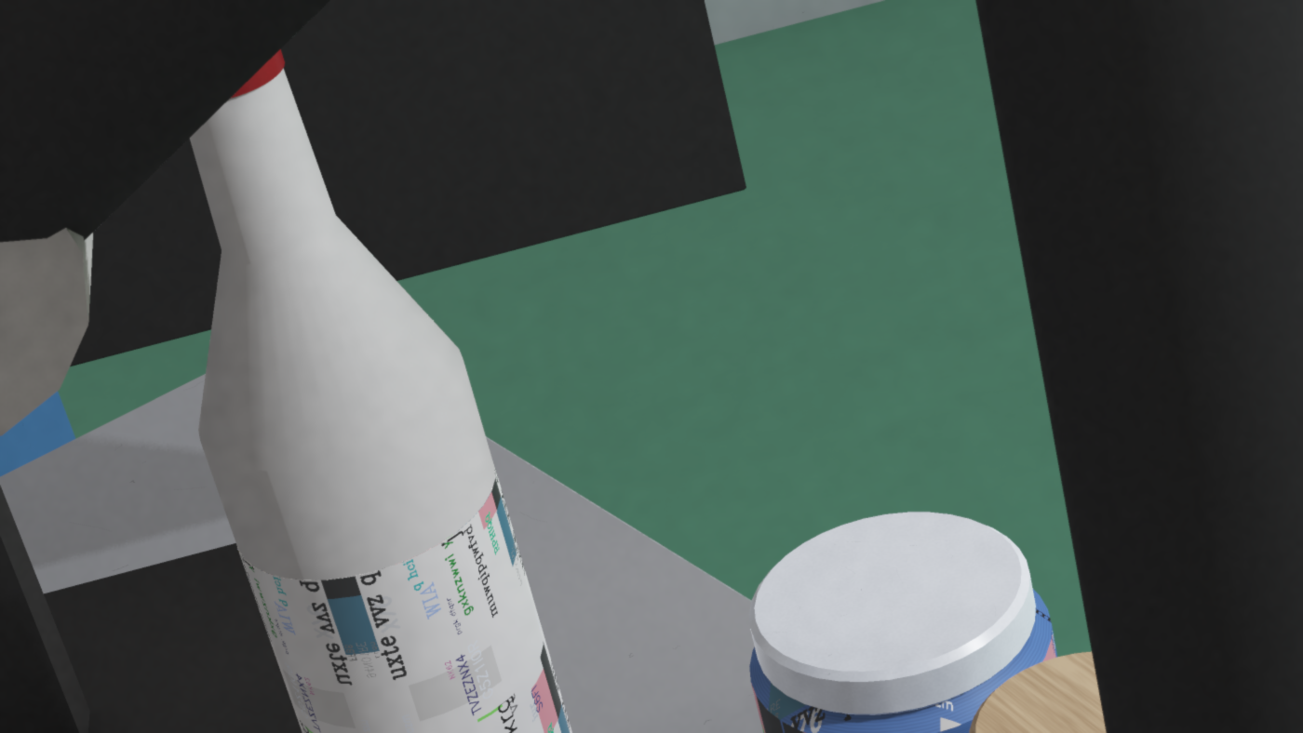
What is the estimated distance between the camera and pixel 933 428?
8.175 ft

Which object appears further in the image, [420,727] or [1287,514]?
[420,727]

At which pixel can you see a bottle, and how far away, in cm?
(355,459), 73.3 cm

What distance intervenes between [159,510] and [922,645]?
45.6 centimetres

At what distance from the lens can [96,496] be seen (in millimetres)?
1134

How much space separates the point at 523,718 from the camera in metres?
0.793

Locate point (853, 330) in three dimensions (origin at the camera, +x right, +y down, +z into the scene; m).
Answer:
(0.197, -0.035, 2.679)

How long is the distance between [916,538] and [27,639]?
323mm

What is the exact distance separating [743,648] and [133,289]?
238 millimetres

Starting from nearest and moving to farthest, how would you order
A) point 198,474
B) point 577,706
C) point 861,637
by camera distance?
point 861,637, point 577,706, point 198,474

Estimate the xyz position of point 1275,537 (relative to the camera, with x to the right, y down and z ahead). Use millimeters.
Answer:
(100, 27, 440)

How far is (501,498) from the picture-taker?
78.2 centimetres

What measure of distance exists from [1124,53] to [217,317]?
1.286ft

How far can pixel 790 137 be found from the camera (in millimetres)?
3091

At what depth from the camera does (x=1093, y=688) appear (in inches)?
27.25

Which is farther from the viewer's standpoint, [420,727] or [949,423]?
[949,423]

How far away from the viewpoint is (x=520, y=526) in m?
1.042

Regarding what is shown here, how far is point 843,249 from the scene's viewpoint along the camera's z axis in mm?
2829
